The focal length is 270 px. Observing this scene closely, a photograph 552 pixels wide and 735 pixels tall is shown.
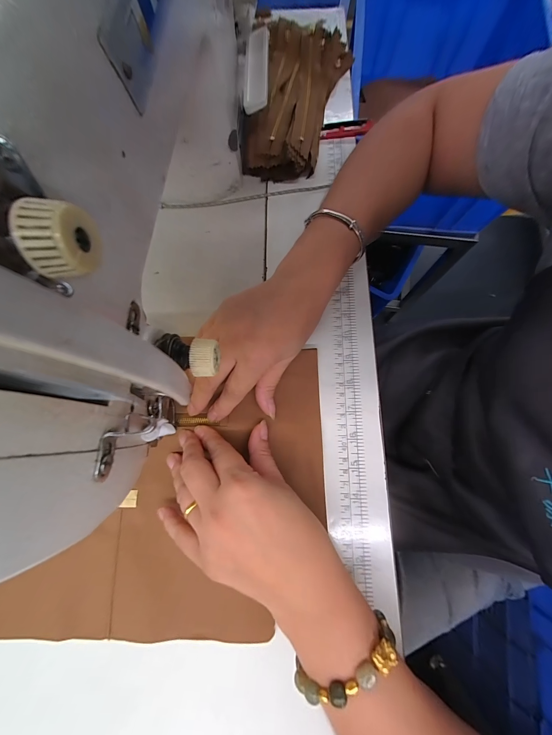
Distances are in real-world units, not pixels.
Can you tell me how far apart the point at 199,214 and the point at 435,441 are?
1.399ft

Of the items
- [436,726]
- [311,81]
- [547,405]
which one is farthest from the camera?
[311,81]

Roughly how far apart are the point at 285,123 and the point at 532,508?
17.67 inches

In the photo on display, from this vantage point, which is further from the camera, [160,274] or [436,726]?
[160,274]

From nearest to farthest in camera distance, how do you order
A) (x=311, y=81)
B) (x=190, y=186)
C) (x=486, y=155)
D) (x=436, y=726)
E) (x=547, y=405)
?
(x=436, y=726) < (x=547, y=405) < (x=486, y=155) < (x=190, y=186) < (x=311, y=81)

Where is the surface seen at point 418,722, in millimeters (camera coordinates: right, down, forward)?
(80, 200, 149)

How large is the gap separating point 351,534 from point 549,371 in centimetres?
19.8

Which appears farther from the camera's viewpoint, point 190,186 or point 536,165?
point 190,186

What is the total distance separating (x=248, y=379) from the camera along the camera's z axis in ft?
0.698

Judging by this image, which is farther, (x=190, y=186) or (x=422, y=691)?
(x=190, y=186)

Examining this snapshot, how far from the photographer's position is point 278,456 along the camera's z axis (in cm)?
24.1

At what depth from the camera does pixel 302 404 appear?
258mm

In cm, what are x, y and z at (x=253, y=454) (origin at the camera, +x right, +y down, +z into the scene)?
(-2.0, 7.6, 23.0)

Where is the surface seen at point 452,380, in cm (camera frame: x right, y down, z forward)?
(25.2, 1.8, 37.9)

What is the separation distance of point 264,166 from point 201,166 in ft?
0.243

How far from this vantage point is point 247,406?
0.823ft

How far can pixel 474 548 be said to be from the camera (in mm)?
319

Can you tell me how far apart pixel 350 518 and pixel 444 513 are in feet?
0.707

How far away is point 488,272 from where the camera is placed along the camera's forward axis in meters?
0.947

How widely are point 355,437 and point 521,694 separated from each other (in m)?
0.692

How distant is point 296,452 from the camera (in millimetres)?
246

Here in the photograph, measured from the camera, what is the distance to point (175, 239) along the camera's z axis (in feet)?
0.985

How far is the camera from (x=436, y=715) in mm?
157
